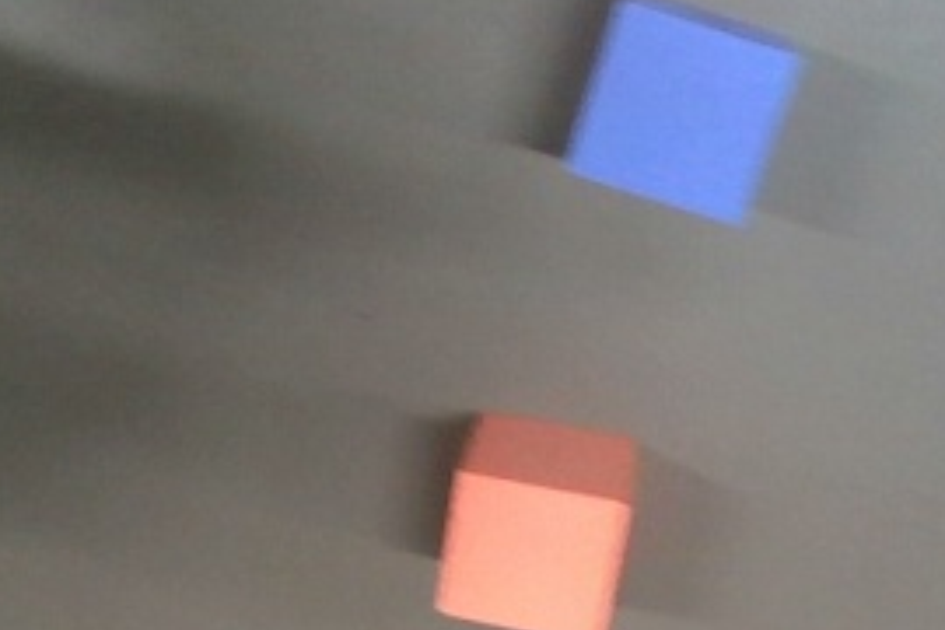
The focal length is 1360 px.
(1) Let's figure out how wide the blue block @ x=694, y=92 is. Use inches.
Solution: It's about 2.4 in across.
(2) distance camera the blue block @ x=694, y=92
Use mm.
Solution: Looks like 437 mm.
